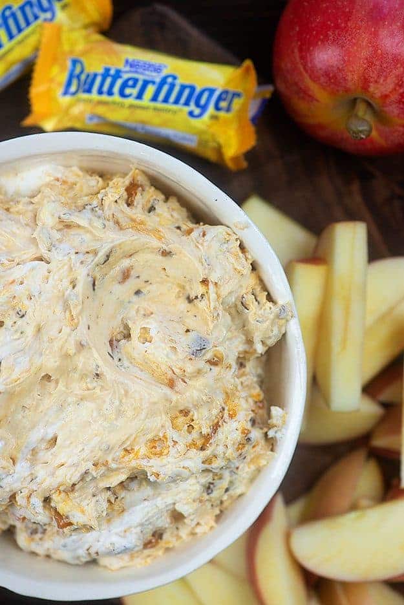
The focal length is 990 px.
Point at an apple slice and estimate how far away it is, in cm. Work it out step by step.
Pixel: (342, 314)
Opposite edges: (339, 411), (345, 222)
Span in pixels = sqrt((345 - 339)**2 + (411 - 222)**2) = 189 px
Actual span ~ 6.6 cm
Distance = focal length * actual span / span in pixels = 990 * 6.6 / 189 = 34.6 cm
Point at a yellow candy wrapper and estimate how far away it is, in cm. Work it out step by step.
Pixel: (144, 95)
Opposite edges: (33, 72), (253, 118)
Span in pixels = sqrt((253 - 33)**2 + (118 - 72)**2) = 225 px
Actual span ~ 8.1 cm
Distance = focal length * actual span / span in pixels = 990 * 8.1 / 225 = 35.6 cm
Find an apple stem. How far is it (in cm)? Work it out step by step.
Pixel: (361, 119)
Opposite edges: (357, 139), (364, 99)
Span in pixels = sqrt((364 - 357)**2 + (139 - 99)**2) = 41 px
Actual span ~ 1.4 cm
Distance = focal length * actual span / span in pixels = 990 * 1.4 / 41 = 33.8 cm
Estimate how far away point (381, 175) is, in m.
0.373
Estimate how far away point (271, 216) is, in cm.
36.5
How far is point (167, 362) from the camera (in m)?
0.285
